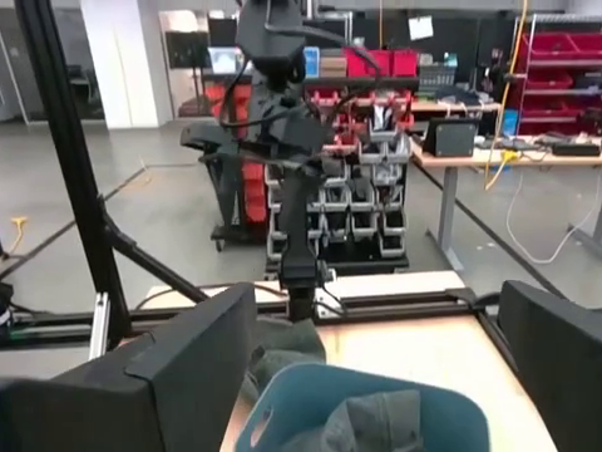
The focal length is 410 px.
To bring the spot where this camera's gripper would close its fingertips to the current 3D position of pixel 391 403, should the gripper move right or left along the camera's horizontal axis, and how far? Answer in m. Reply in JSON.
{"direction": "right", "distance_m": 0.094}

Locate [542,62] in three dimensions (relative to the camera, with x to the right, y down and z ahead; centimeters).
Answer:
(356.5, -242.0, 565.5)

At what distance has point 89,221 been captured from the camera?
0.74 meters

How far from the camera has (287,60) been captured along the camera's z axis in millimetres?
388

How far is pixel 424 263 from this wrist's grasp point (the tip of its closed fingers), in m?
3.11

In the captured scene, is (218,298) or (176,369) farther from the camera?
(218,298)

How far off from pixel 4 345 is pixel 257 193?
97.46 inches

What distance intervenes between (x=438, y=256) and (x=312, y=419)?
276.8 centimetres

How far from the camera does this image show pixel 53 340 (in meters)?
0.84

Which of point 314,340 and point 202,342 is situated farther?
point 314,340

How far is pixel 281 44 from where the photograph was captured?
38.0 centimetres

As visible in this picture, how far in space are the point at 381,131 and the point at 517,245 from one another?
170.0 centimetres

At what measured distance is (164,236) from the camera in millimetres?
3594

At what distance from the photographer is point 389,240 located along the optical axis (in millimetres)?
2873

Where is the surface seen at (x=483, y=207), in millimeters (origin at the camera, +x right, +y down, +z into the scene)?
(1909, -190, 4065)

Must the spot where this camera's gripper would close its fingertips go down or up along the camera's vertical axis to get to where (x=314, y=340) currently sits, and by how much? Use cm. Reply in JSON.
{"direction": "down", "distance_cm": 19.0}

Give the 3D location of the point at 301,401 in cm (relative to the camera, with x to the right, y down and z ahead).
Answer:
(0.2, 25.1, 57.6)

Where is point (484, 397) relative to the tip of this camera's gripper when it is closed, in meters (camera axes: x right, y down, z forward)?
(0.286, 0.265, 0.532)

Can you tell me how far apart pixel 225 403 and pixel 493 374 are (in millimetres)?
730

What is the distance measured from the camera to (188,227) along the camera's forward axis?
3732mm

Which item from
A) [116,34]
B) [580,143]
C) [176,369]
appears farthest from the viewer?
[116,34]

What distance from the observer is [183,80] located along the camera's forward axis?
18.673 ft

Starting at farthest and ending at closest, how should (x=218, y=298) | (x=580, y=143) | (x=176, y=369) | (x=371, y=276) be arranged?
(x=580, y=143) → (x=371, y=276) → (x=218, y=298) → (x=176, y=369)

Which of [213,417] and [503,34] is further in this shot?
[503,34]

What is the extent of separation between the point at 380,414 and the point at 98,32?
6211 millimetres

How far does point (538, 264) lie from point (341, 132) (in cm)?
187.1

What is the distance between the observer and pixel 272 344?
739 mm
